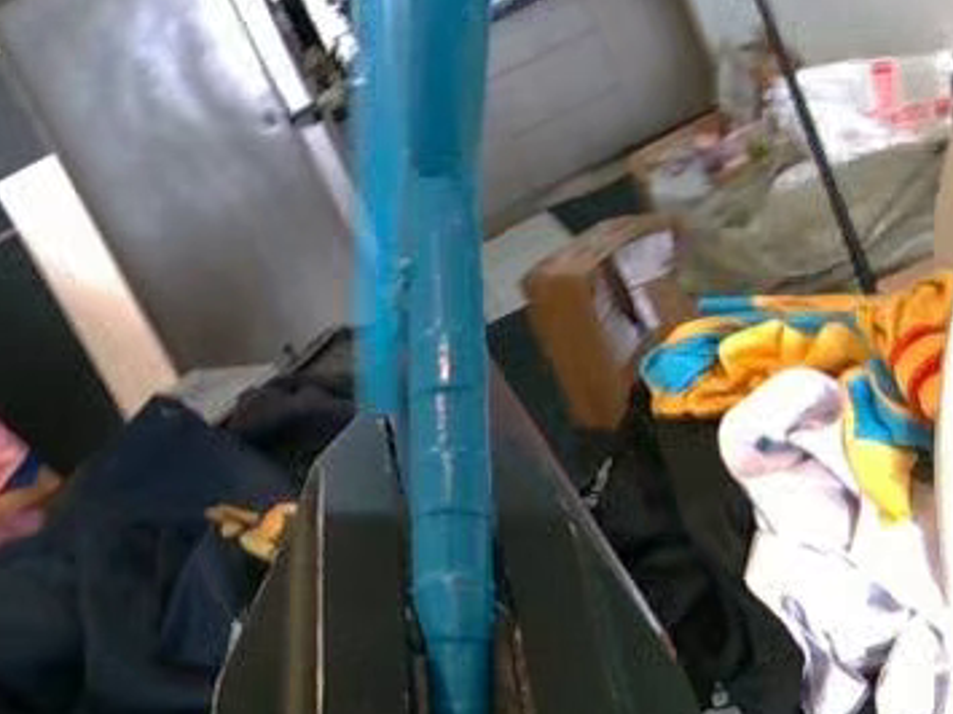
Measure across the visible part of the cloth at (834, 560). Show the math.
Physical size ≈ 10.8 cm
Opposite edges: (758, 595), (918, 524)
Size in the image = √((918 − 758)² + (595 − 524)²) = 175 px
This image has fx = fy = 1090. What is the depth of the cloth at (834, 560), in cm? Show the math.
Depth = focal length × physical size ÷ size in the image = 1090 × 10.8 ÷ 175 = 67.3 cm
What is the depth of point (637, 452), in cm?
84.6
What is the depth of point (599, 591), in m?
0.07
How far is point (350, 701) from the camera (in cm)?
6.6
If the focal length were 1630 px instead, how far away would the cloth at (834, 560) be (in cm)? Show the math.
Depth = focal length × physical size ÷ size in the image = 1630 × 10.8 ÷ 175 = 100.6 cm
